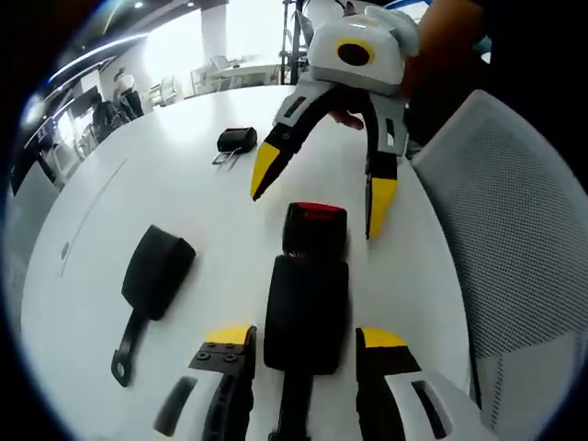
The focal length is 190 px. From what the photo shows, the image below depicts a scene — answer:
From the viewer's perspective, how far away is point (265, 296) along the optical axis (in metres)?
0.14

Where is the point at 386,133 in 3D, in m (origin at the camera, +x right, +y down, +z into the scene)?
(0.067, -0.082, 0.132)

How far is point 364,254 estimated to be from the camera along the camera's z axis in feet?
0.54

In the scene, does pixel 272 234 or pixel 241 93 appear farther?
pixel 241 93

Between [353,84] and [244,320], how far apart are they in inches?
8.02

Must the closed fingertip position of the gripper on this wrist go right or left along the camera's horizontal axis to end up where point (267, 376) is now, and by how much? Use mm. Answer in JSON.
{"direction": "left", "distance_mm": 28}

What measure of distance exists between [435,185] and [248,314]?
272 mm

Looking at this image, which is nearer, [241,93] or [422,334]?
[422,334]

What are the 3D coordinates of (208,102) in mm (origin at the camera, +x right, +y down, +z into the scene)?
(-279, -389, 425)

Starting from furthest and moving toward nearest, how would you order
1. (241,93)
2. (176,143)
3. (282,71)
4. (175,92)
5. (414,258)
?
(175,92), (282,71), (241,93), (176,143), (414,258)

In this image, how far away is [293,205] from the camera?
0.508 feet

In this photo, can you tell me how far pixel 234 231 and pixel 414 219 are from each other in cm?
18.8

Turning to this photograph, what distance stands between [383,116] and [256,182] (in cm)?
12.1

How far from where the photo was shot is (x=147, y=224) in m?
0.17

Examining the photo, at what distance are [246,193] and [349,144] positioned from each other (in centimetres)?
17.3

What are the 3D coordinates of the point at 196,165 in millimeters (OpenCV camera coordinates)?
(-151, -97, 233)

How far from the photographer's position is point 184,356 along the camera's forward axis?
107 mm

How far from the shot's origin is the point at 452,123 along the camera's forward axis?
0.595 feet

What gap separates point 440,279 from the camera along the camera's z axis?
0.15m

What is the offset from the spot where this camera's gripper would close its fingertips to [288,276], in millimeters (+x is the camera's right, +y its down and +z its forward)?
(-12, -33, 4)

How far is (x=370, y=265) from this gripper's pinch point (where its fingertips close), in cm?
7.6

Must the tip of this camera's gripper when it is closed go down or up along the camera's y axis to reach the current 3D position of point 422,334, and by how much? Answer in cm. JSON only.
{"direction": "down", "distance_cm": 2.3}

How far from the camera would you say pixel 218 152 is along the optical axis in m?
0.25

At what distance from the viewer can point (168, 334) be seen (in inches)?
4.52

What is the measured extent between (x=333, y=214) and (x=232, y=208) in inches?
4.09

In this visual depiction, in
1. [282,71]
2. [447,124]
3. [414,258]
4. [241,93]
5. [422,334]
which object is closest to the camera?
[422,334]

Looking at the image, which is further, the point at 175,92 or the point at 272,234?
the point at 175,92
